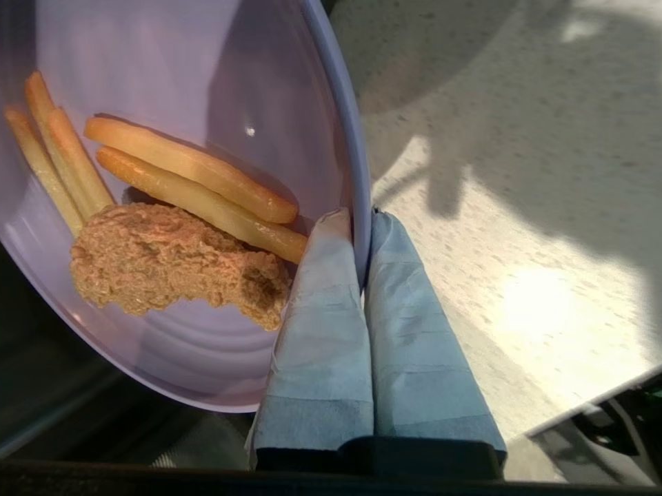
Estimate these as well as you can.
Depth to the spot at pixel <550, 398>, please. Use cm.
It's roughly 26.0 cm from the lens.
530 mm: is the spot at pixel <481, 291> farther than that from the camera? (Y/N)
N
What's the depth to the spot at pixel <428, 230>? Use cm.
26.0 cm, roughly.
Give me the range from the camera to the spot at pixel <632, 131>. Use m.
Roughly 0.194 m.
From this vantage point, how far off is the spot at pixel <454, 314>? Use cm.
About 27.2 cm from the camera.
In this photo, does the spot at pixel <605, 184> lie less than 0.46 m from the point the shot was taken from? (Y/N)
Y
